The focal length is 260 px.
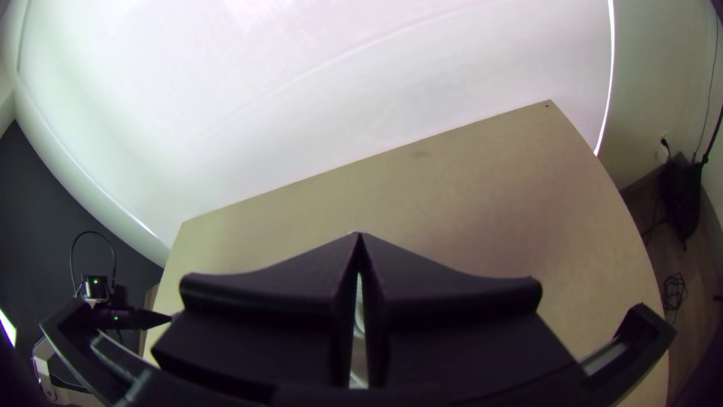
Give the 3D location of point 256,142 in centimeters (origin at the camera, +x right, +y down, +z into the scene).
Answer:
(-24.3, -6.8, 57.1)

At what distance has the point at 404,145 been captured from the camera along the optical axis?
53.5cm

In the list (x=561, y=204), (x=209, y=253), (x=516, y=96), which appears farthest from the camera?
(x=209, y=253)

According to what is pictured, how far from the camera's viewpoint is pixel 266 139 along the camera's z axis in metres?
0.564

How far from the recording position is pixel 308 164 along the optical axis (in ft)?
2.014

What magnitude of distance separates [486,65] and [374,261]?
1.610 ft

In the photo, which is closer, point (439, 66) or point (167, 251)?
point (439, 66)

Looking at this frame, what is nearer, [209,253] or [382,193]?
[382,193]

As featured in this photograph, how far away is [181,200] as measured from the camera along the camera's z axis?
2.447 ft

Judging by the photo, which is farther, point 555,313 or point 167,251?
point 167,251

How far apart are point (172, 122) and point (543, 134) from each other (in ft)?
2.706

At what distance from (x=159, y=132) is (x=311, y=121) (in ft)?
1.470

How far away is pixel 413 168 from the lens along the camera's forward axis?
1.577ft

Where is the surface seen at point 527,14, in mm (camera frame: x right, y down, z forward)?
(316, -297, 344)

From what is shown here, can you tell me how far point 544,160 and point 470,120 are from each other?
0.643 feet

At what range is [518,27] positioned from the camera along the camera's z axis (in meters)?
0.365

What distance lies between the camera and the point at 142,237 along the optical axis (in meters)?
1.031

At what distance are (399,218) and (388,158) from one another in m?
0.150

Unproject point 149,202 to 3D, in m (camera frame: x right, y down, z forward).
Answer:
(-0.835, 0.121, 0.769)

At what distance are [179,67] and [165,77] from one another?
55 millimetres

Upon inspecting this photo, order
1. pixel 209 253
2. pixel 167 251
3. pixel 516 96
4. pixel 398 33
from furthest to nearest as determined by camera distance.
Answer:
1. pixel 167 251
2. pixel 209 253
3. pixel 516 96
4. pixel 398 33

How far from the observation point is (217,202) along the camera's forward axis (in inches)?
29.09

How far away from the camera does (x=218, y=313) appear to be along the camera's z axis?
0.122 ft
